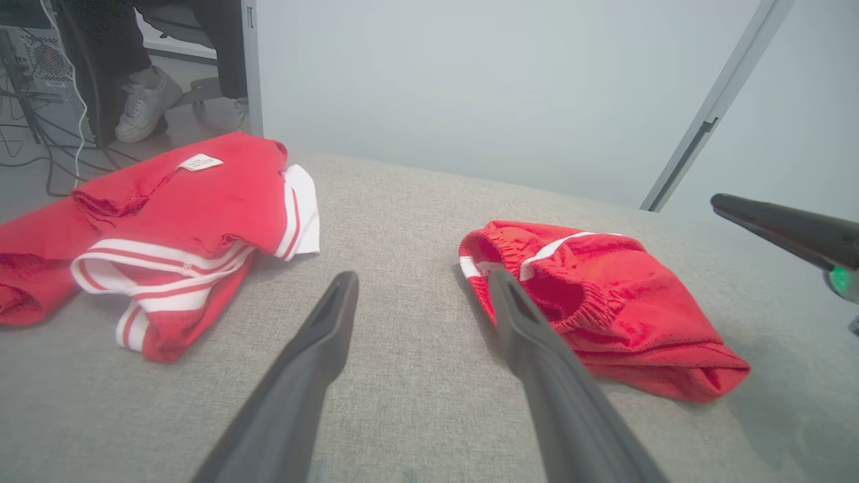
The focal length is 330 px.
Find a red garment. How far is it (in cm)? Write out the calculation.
Position in the image: (619, 306)
Endpoints: (472, 232), (745, 376)
Apparent size = sqrt((745 - 472)^2 + (376 - 232)^2) = 309 px
True size: about 20.5 cm
Distance from the camera = focal length * true size / apparent size = 330 * 20.5 / 309 = 21.9 cm
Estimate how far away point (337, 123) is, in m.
0.735
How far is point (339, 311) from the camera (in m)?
0.085
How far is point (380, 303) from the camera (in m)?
0.236
